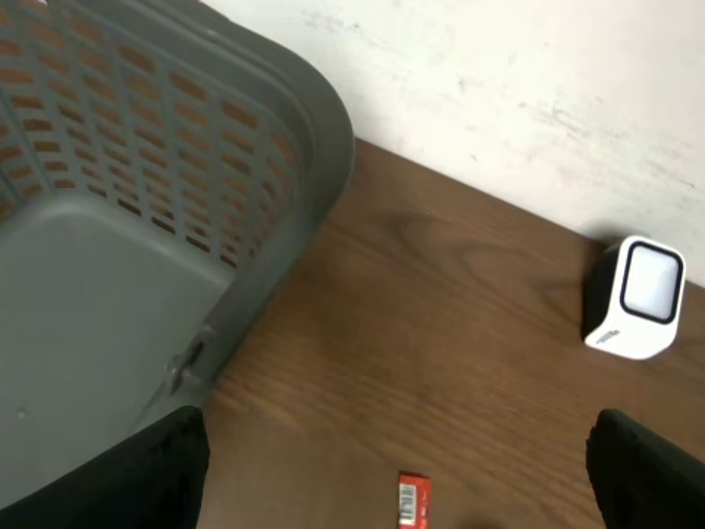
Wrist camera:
Q1. Say whether the grey perforated plastic basket at (137, 141) is less than 550 mm from the pincer tips.
A1. yes

